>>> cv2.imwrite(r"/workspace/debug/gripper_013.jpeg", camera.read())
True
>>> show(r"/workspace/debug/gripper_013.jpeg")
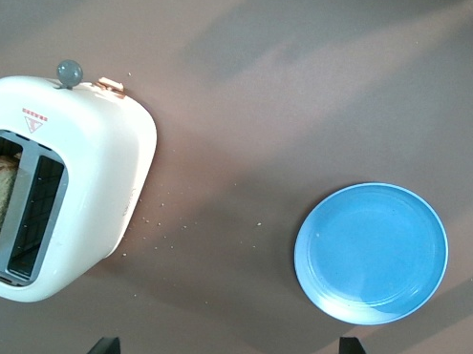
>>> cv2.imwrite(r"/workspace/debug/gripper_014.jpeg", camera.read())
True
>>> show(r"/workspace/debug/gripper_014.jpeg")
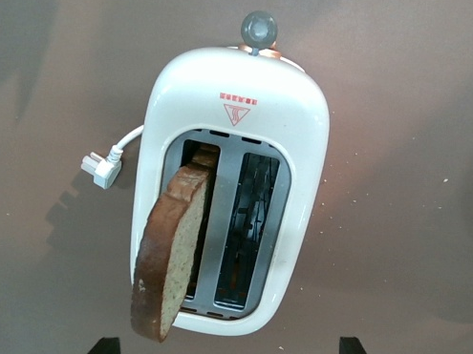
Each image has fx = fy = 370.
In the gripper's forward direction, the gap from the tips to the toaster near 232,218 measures 11.4 cm.
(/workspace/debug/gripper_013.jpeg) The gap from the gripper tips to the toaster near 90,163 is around 24.5 cm.
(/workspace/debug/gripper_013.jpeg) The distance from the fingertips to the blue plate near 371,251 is 38.2 cm.
